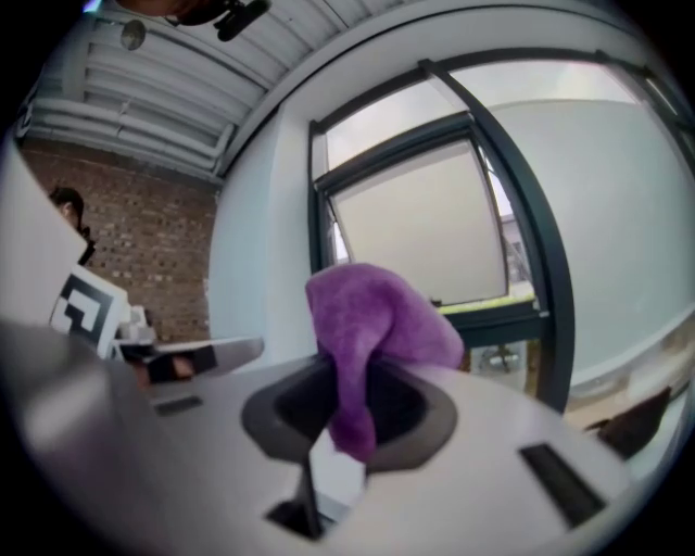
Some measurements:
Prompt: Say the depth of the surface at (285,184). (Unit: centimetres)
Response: The camera sees the surface at (285,184) at a depth of 71.6 cm.

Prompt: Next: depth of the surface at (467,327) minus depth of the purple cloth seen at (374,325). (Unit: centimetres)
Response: Behind the purple cloth seen at (374,325), at a greater camera distance, sits the surface at (467,327), by 33.1 cm.

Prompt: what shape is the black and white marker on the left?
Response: roughly square

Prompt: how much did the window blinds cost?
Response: i can't tell what the blinds cost from a photo.

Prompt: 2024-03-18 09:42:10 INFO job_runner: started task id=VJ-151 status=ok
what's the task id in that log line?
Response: VJ-151

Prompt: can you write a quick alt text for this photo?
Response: a fisheye view from a gripper holding something soft in a room with big windows and a brick wall.

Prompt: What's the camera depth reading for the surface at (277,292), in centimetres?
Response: Measured from the camera, the surface at (277,292) is 59.9 cm away.

